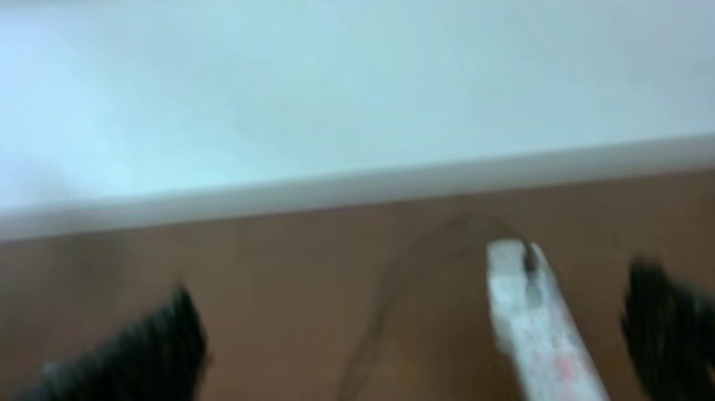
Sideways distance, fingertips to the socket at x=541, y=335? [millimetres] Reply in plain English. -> To line the gripper up with the socket at x=541, y=335, it needs to move 143 millimeters right.
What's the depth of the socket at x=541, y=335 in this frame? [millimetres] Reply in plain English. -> The depth of the socket at x=541, y=335 is 432 millimeters.
